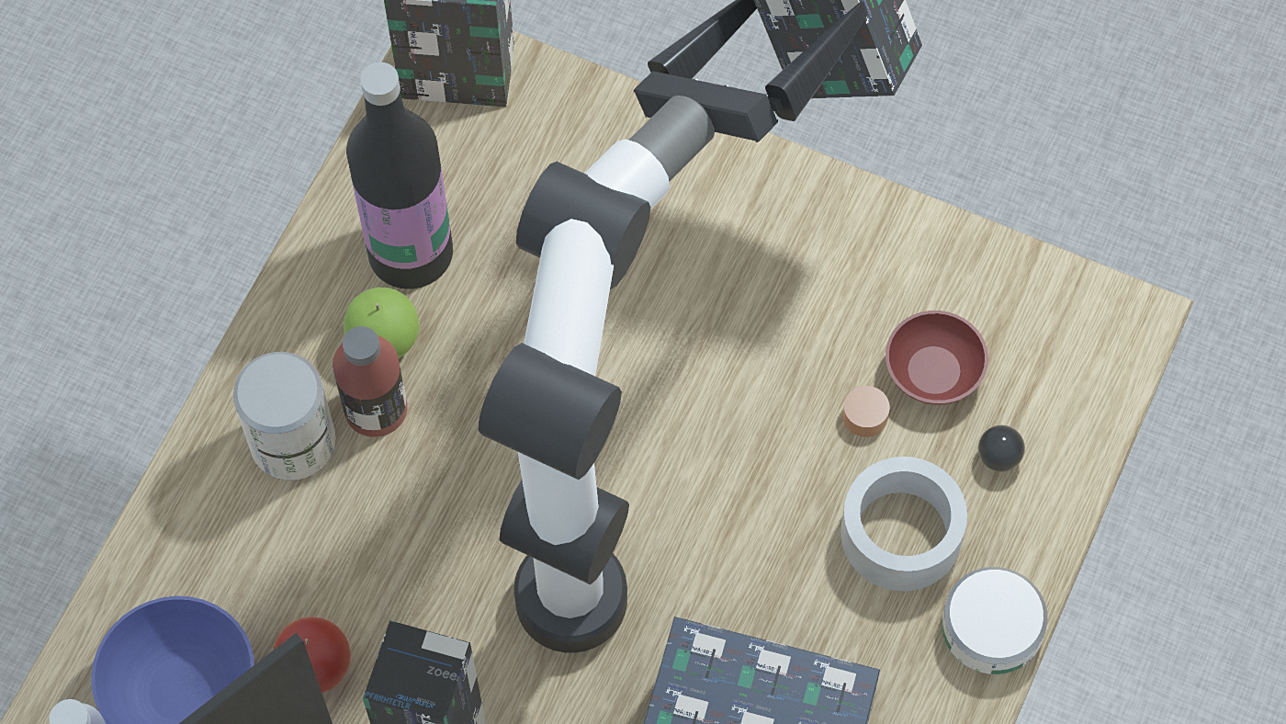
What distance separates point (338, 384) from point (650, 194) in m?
0.380

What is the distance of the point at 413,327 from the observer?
8.073ft

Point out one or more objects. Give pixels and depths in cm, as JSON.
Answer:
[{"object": "can", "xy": [285, 415], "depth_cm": 235.2}, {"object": "cylinder", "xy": [865, 411], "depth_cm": 244.7}]

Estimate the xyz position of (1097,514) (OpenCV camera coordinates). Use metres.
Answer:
(0.386, 0.129, 2.428)

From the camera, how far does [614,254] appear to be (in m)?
2.114

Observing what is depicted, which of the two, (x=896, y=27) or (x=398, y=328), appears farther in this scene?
(x=398, y=328)

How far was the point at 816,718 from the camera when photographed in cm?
225.5

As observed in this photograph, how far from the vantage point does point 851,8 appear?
2.232 m

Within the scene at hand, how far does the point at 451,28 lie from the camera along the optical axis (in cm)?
248.2

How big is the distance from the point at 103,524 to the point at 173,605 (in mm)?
1071

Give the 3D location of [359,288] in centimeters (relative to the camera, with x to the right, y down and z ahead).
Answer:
(-25.0, -6.5, 252.3)

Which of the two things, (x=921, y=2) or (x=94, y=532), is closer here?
(x=94, y=532)

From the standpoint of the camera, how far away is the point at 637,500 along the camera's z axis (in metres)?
2.437

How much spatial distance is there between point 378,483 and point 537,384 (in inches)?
18.96

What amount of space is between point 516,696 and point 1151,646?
3.894ft

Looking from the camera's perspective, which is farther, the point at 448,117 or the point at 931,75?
the point at 931,75

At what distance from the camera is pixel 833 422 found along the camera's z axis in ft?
8.089

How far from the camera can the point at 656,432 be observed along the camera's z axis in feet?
8.080
